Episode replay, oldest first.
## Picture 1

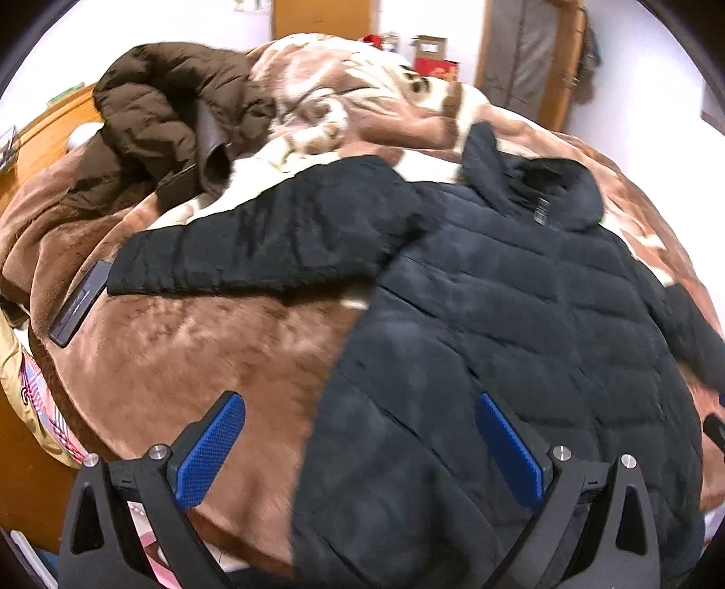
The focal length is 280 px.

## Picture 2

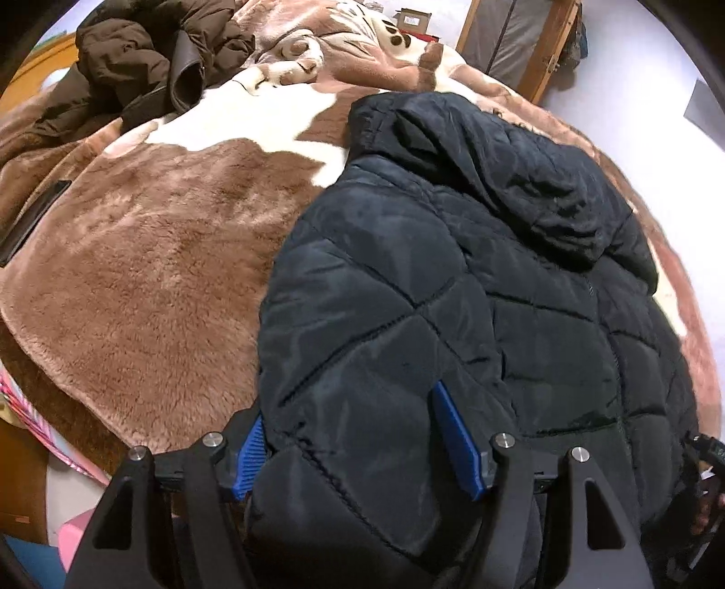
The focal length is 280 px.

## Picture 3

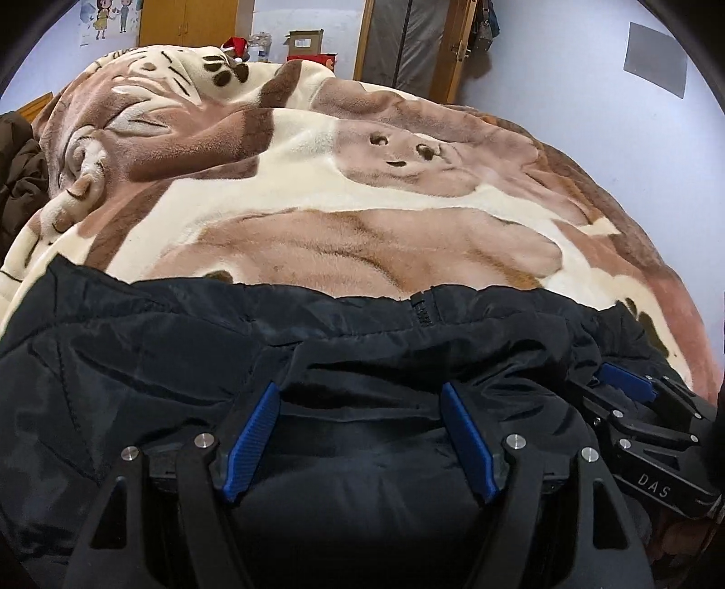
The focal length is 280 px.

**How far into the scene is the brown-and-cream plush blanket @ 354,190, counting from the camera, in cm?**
It's about 31.0cm away.

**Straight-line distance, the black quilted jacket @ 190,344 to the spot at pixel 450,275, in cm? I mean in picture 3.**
They're about 19.5cm apart.

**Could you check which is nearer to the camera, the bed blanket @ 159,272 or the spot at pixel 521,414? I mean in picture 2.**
I'd say the spot at pixel 521,414.

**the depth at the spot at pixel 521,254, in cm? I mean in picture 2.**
About 18.8cm from the camera.

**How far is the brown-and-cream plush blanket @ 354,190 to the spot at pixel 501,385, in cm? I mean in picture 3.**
roughly 27.4cm

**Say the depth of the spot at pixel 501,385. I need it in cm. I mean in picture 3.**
Roughly 11.3cm from the viewpoint.

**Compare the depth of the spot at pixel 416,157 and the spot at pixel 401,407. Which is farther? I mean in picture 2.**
the spot at pixel 416,157

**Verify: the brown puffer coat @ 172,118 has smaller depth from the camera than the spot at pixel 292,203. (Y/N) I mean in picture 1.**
N

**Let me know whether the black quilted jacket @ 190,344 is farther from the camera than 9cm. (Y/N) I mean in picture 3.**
Y

